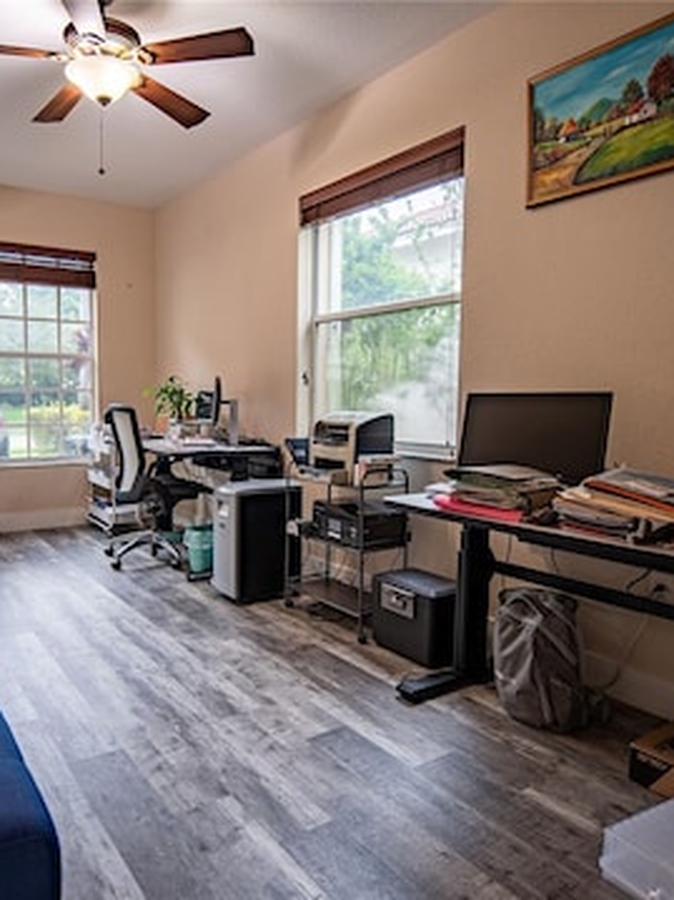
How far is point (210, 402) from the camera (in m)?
4.727
